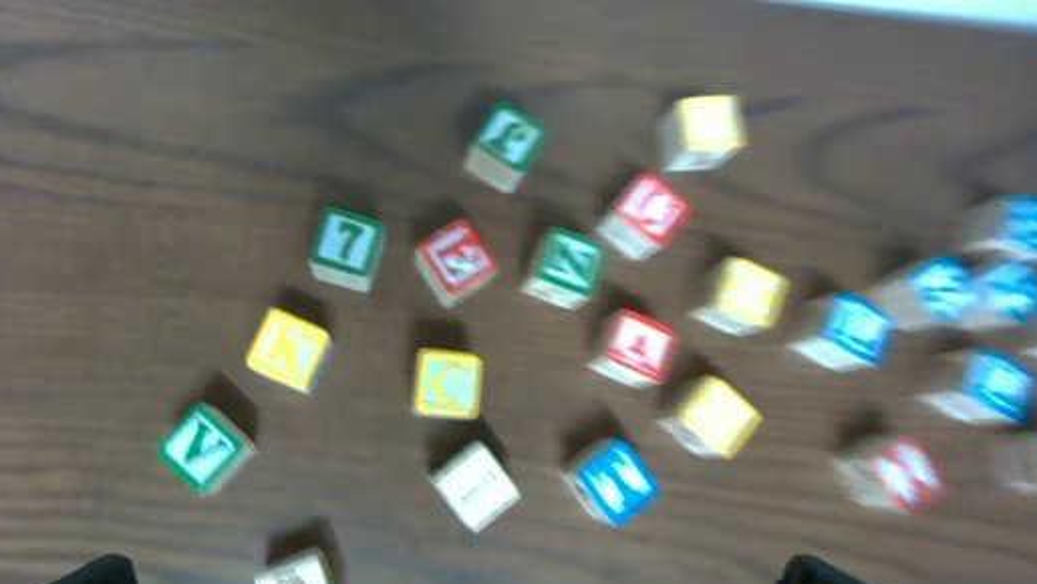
- Which direction, left or right as seen in the image, should the green-framed block at (x=208, y=450) be nudged to get it farther from the yellow block at (x=450, y=371)?
- left
- To pass between the yellow block at (x=450, y=371) and the green-framed block at (x=208, y=450) without going around either, which side of the green-framed block at (x=208, y=450) should the fingers skim past, right or left?
- right
